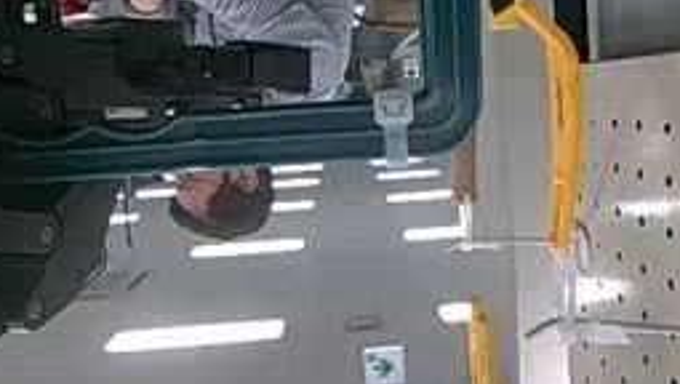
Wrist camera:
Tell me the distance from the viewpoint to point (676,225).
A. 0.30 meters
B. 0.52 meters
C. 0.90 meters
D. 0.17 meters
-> A.
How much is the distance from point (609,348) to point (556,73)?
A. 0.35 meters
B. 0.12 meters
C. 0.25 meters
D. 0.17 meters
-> C.
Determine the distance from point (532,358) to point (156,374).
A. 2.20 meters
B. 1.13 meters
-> A.
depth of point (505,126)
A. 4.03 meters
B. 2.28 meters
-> B.
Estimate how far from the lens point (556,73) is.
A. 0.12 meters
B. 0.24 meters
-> B.
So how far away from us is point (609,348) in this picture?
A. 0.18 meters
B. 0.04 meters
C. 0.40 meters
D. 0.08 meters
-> C.
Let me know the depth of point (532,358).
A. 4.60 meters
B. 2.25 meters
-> B.
